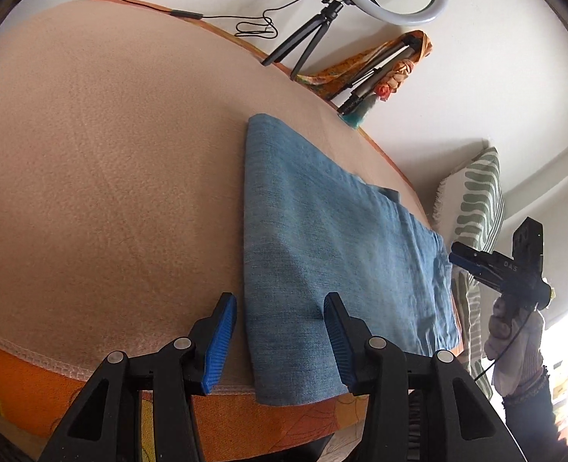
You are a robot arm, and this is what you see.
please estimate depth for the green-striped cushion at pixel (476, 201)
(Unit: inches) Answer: 25.2 in, roughly.
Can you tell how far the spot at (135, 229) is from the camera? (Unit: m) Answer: Close to 0.104 m.
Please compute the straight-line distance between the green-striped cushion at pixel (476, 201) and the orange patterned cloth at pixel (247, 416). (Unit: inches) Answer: I get 36.7 in.
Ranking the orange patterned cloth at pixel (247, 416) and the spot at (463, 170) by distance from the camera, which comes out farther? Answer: It would be the spot at (463, 170).
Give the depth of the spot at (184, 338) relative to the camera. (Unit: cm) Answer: 7.6 cm from the camera.
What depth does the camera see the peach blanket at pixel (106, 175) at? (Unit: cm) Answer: Maybe 10.0 cm.
